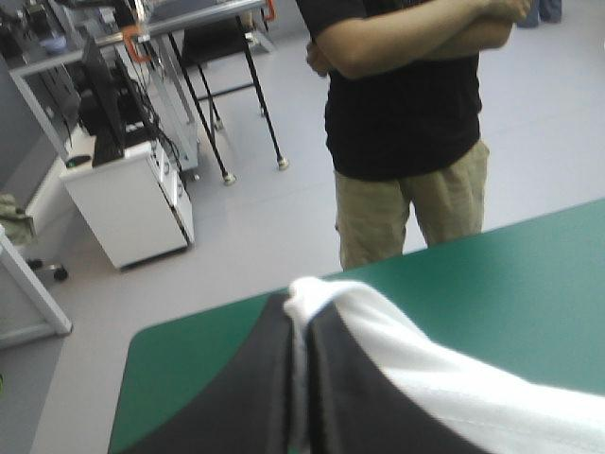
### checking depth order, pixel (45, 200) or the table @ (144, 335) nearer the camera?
table @ (144, 335)

